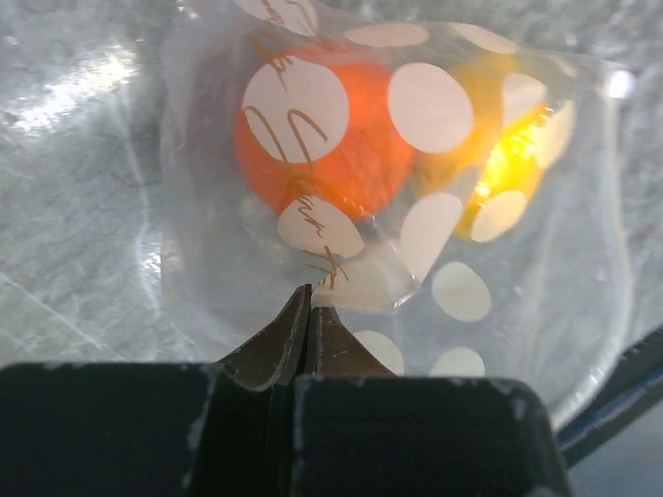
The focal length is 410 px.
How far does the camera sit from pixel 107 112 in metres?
0.17

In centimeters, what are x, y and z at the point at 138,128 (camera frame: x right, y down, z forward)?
(-8.4, -5.4, 17.7)

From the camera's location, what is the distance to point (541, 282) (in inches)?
12.22

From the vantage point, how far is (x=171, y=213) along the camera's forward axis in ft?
0.65

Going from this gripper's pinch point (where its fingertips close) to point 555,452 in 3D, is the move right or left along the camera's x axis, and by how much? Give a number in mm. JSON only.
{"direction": "right", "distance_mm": 23}

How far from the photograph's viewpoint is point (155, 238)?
0.20 meters

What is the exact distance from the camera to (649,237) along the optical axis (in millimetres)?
330

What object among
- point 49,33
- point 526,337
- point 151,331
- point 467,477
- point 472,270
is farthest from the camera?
point 526,337

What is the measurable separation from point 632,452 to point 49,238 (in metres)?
0.63

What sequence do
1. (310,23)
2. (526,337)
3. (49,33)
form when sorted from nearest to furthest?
(49,33), (310,23), (526,337)

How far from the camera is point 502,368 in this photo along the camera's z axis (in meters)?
0.34

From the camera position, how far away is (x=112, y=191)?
0.18 meters

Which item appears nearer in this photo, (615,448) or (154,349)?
(154,349)

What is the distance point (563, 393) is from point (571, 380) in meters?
0.02

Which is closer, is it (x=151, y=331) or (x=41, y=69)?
(x=41, y=69)

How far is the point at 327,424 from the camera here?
0.101 ft

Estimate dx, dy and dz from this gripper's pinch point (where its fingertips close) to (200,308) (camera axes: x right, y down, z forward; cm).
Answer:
(-6.7, 1.4, 7.7)

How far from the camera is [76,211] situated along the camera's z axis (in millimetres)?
183

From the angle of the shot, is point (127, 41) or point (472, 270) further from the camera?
point (472, 270)

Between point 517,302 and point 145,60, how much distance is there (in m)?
0.29

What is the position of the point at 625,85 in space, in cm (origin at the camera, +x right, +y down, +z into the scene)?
(18.9, -10.6, 25.6)

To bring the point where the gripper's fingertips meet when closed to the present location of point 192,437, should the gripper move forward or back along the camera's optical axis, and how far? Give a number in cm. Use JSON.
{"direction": "back", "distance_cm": 11.7}

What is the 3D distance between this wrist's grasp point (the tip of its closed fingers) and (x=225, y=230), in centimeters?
9.0

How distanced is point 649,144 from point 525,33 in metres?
0.14

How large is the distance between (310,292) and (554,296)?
263 millimetres

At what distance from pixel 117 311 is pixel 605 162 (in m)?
0.32

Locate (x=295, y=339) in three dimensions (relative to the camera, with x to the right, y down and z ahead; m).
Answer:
(-0.008, 0.021, 0.096)
